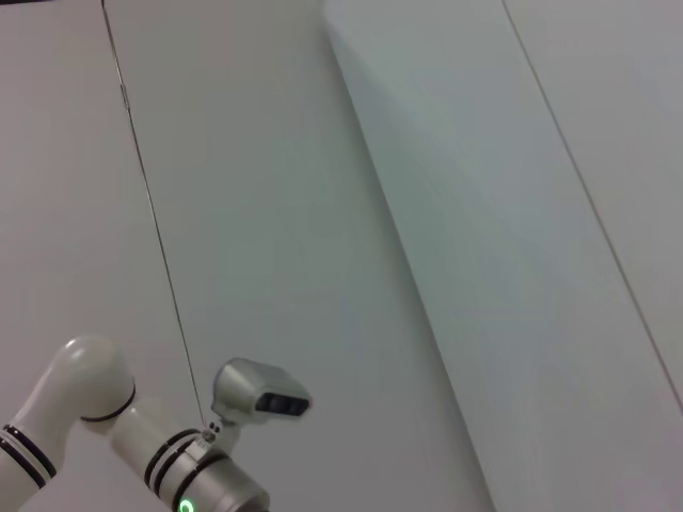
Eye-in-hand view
(1) Estimate the camera's range to the point at <353, 273>.
Solution: Roughly 1006mm
(2) Please report the distance between the lens and the point at <220, 160>.
Solution: Roughly 994mm
(3) Give me the range from the camera to the point at <269, 238>.
Solution: Roughly 983mm
(4) how far apart the point at <455, 99> and the point at <269, 238>
Solution: Roughly 348mm
(5) Tell me the distance from the viewpoint to the point at <523, 161>.
Solution: Roughly 723mm
(6) What's the depth of the point at <162, 78> in this frame?
Solution: Roughly 997mm
(7) how far away is the point at <455, 99> from the camera in this shot
Solution: Roughly 816mm
(8) The point at <636, 25> — depth?
Solution: Roughly 562mm
